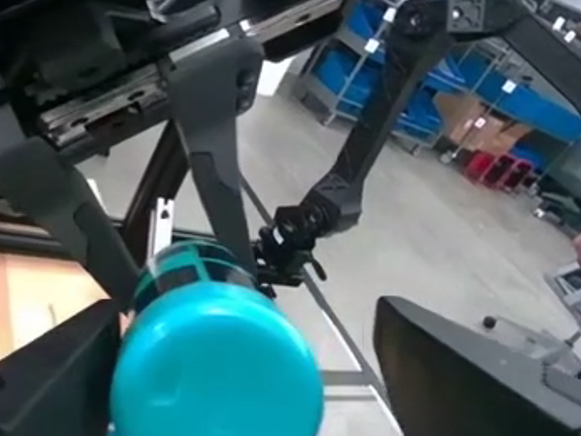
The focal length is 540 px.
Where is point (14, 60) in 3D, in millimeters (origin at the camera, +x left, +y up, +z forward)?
(79, 45, 145)

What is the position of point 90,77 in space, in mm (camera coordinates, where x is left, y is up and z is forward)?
(60, 42, 157)

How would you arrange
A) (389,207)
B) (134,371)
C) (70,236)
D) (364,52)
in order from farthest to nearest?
1. (364,52)
2. (389,207)
3. (70,236)
4. (134,371)

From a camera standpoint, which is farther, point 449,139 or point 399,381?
point 449,139

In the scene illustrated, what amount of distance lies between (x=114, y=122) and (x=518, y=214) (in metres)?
5.958

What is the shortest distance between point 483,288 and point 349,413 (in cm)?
195.8

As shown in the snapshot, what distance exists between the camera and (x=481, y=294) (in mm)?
3539

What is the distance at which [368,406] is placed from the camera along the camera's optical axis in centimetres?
209.8

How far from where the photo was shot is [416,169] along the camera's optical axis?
5293 millimetres

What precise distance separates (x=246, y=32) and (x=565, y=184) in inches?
225.19

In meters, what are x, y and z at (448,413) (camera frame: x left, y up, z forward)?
(-0.023, -0.029, 0.085)

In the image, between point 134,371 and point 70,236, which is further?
point 70,236

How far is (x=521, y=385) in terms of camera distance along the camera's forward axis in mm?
74

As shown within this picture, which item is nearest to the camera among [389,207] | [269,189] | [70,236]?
[70,236]

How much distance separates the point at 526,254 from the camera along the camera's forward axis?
4.690 m

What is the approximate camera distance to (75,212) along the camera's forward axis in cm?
15.5

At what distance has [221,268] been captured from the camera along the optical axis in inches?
4.47

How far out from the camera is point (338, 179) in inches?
28.51

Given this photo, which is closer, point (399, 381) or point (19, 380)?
point (19, 380)

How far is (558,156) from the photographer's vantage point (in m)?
5.425

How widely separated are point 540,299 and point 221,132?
4.236 metres

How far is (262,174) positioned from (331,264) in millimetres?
766

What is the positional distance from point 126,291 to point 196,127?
0.055 m
